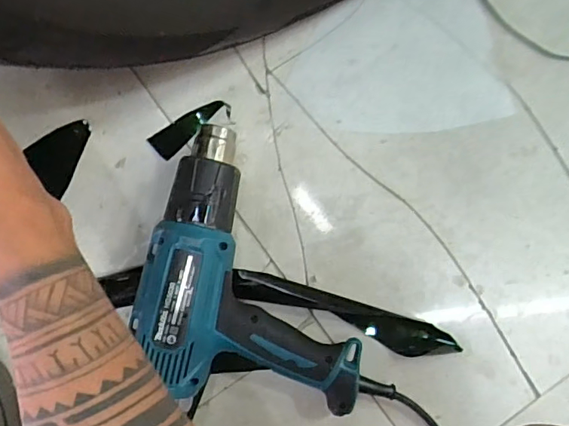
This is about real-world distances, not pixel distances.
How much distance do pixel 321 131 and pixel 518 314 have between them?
25.1 centimetres

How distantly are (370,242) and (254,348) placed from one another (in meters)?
0.14

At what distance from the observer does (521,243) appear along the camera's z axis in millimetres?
453

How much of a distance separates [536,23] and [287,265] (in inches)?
13.03

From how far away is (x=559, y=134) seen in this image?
46.1cm

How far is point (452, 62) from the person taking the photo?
0.48 m

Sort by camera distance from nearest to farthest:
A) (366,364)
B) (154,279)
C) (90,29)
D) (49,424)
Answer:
(49,424) < (90,29) < (154,279) < (366,364)

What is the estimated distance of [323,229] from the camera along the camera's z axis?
1.533 feet

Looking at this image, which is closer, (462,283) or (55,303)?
(55,303)

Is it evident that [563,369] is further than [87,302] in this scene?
Yes

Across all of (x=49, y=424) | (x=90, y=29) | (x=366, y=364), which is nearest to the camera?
(x=49, y=424)

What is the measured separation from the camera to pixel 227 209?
1.396 ft

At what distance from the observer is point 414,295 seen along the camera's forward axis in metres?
0.46

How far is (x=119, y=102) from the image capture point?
493mm

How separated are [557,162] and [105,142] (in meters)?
0.43

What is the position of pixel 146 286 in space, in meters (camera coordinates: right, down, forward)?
(-0.115, 0.061, 0.414)

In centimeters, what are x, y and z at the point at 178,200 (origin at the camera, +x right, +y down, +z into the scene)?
(-8.8, -1.0, 42.0)

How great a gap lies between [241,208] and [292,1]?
18.7cm

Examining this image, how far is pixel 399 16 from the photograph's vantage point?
48.5 centimetres

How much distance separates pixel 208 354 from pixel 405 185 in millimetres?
237

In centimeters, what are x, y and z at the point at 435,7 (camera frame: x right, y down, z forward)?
(14.7, -19.8, 48.0)

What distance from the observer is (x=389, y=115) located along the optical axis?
1.560ft

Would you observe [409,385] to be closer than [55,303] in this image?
No
